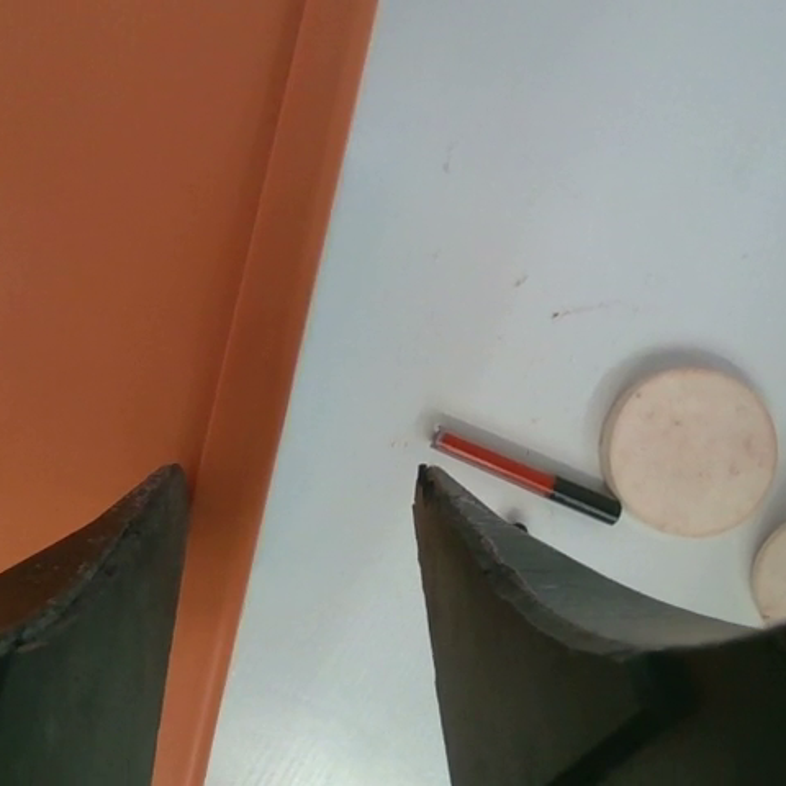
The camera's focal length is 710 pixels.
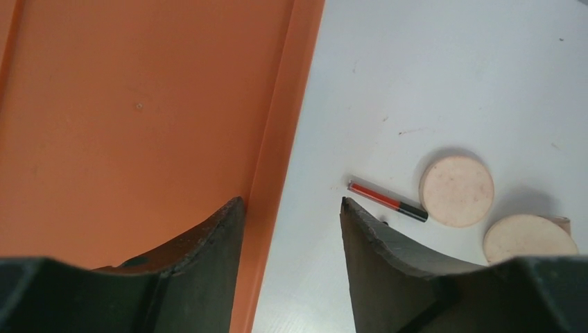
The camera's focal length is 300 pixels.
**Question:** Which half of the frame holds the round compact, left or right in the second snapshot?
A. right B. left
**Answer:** A.

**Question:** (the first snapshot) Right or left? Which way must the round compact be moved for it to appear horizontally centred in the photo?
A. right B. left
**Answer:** B.

